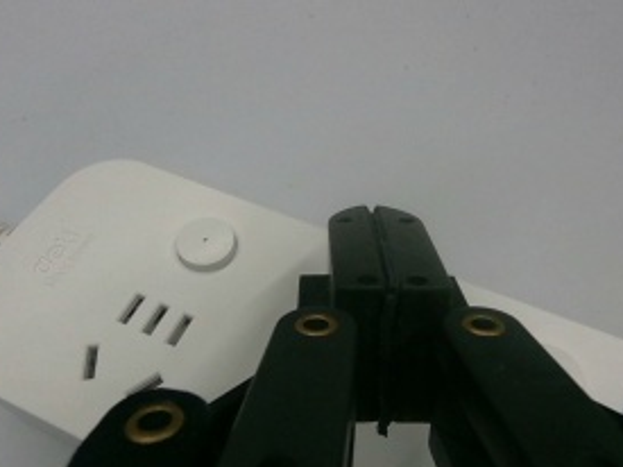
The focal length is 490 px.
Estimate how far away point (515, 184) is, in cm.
17.8
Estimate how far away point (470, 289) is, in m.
0.105
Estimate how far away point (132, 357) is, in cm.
10.6
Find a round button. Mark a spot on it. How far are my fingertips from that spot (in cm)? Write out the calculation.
Where the fingertips would meet: at (359, 250), depth: about 10.8 cm
Round button: at (205, 243), depth: about 12.0 cm
Ahead = object depth - fingertip depth = 12.0 - 10.8 = 1.2 cm
Right of the fingertips: about -3.7 cm
Down from the fingertips: about -0.2 cm
Straight-line distance = sqrt(ahead^2 + right^2 + down^2) = sqrt(1.2^2 + (-3.7)^2 + (-0.2)^2) = 3.9 cm
